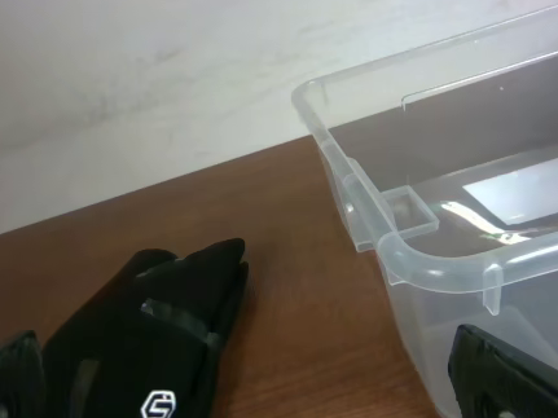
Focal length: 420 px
> From the camera, how far is the spot at (435, 11)? (Unit: mm) Return JSON.
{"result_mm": 573}
> Please tell me whether the spot at (320, 74) or the spot at (83, 401) is farther from the camera. Return JSON.
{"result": "spot at (320, 74)"}
> which is deeper the white logo near (158, 410) or the spot at (379, 159)
Return JSON.
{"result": "spot at (379, 159)"}
> Range to the spot at (416, 369)? (Unit: mm) Return JSON.
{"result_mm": 272}
> The spot at (163, 237) — depth? (Unit: mm) Return JSON.
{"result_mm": 486}
> If I'm looking through this camera, how far away is the spot at (321, 60)? (Unit: mm) Return JSON.
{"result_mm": 578}
